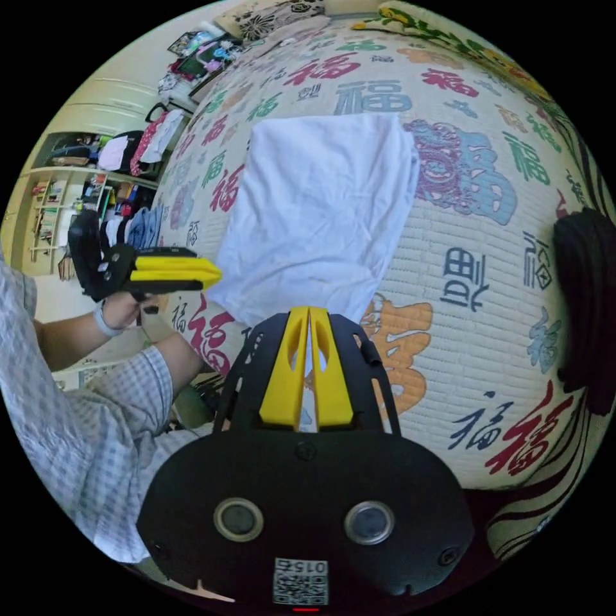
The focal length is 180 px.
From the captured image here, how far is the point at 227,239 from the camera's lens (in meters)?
0.314

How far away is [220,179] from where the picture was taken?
32.9 centimetres

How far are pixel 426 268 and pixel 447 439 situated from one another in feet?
0.774

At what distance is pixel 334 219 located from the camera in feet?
0.710

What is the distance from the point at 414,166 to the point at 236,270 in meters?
0.321

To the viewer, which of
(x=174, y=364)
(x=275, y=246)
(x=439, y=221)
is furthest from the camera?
(x=174, y=364)

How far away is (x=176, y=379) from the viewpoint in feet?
1.357

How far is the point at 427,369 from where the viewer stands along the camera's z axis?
0.600 feet

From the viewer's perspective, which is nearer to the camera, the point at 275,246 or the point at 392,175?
the point at 392,175

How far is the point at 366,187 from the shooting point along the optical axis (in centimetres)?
19.3

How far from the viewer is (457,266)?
15.9 centimetres

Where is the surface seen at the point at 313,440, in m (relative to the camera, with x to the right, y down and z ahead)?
(0.002, 0.039, 0.048)

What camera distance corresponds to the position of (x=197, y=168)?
393 mm

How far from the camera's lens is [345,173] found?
20.2cm

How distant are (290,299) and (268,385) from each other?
190 mm

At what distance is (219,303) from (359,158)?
35.0 cm

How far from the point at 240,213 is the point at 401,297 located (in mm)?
304

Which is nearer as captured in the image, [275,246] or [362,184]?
[362,184]

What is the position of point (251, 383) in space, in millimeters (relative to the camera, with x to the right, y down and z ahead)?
(-23, 29, 70)

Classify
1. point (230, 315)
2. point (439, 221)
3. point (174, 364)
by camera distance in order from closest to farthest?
point (439, 221)
point (230, 315)
point (174, 364)

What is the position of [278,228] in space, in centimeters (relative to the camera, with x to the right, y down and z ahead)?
(-4.2, -13.0, 25.8)

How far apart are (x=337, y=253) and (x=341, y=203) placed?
0.069 metres
